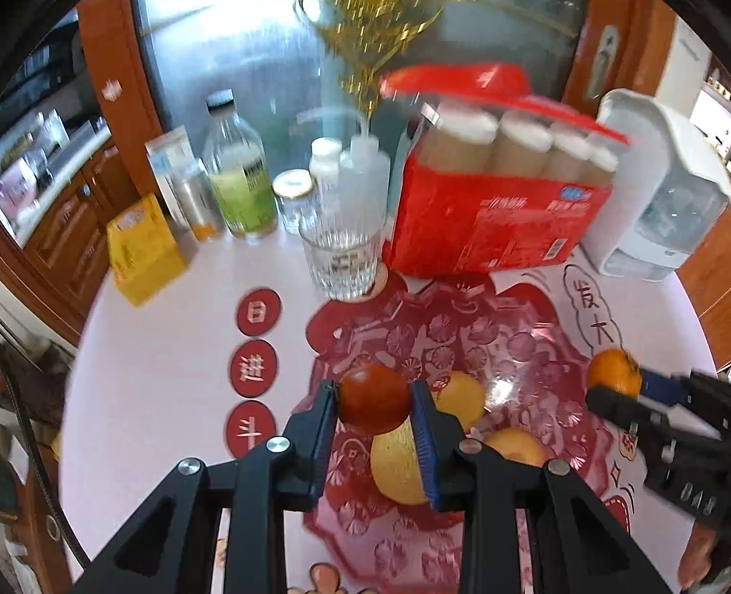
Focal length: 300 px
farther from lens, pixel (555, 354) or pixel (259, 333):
Pixel (259, 333).
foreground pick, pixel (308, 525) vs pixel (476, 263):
Pixel (308, 525).
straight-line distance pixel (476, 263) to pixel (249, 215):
274 millimetres.
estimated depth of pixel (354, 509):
176 millimetres.
